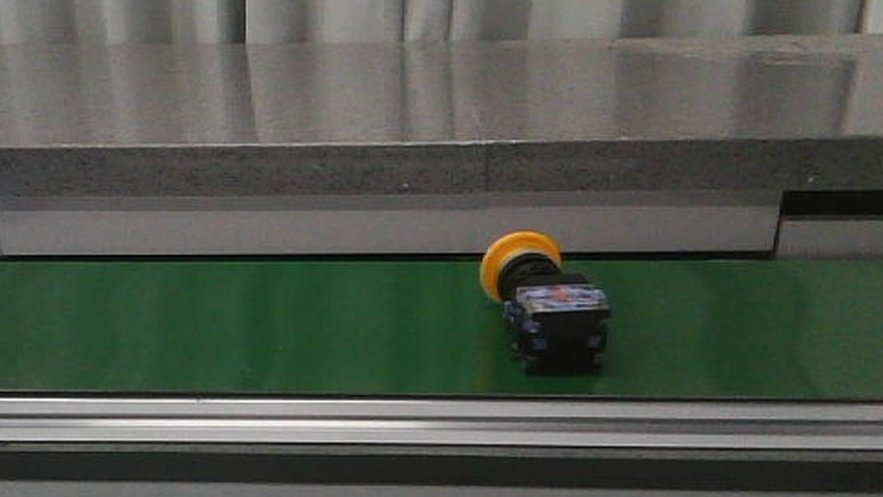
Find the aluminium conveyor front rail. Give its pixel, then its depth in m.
(55, 423), 0.369 m
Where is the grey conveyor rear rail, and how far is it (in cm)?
(796, 223), 67.2 cm
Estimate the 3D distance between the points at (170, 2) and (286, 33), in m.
0.194
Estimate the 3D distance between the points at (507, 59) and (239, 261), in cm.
89.3
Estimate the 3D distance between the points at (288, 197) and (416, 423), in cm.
35.6
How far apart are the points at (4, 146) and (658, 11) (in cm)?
96.8
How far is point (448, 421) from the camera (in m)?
0.361
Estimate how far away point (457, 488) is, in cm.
41.1
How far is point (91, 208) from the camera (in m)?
0.688
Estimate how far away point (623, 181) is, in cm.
64.8
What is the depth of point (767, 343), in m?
0.389
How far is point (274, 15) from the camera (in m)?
1.219
